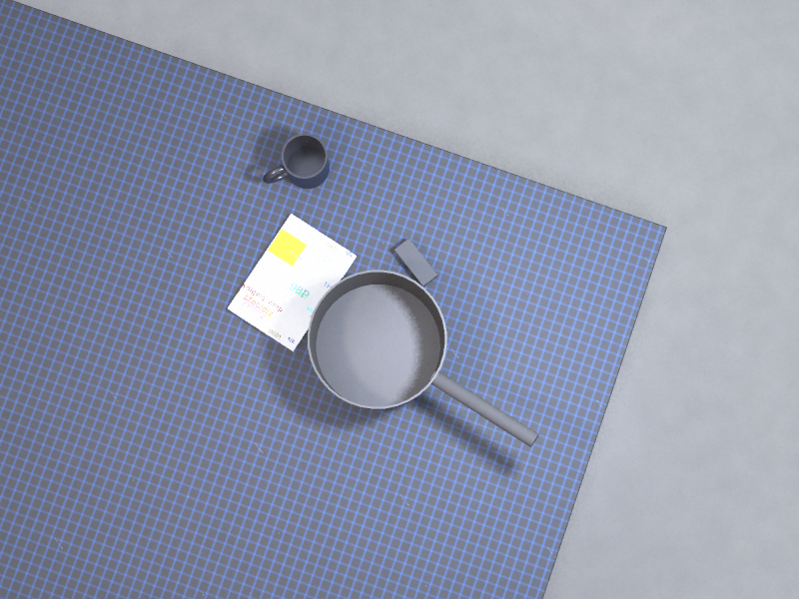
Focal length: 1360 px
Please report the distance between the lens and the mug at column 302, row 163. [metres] about 2.1 meters
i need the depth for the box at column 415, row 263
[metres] about 2.0 meters
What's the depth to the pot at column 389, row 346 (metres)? about 2.0 meters
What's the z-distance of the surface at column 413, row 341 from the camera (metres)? about 2.0 meters
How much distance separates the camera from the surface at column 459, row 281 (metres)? about 2.1 meters
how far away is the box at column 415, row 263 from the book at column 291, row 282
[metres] about 0.2 meters
